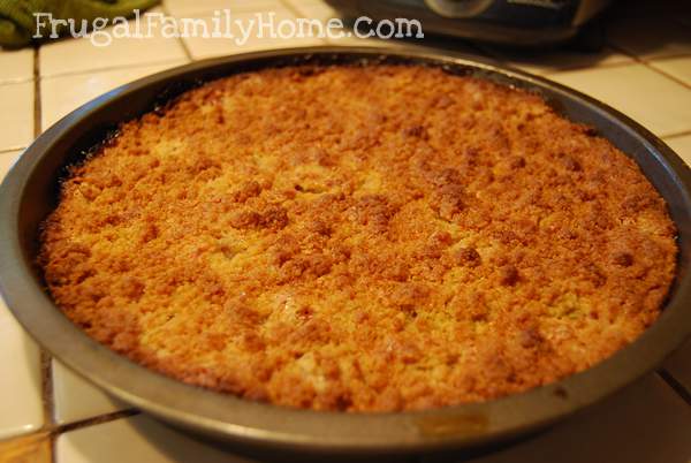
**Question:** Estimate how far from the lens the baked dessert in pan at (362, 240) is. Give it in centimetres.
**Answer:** approximately 33.3 centimetres

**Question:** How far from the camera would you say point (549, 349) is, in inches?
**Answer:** approximately 11.7 inches

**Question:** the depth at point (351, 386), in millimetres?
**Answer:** approximately 286 millimetres

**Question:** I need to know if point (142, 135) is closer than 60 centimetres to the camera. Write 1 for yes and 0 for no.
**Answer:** 1

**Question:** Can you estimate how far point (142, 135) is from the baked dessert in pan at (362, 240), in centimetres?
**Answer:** approximately 10.6 centimetres

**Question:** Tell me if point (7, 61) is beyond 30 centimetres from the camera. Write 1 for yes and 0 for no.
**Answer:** 1

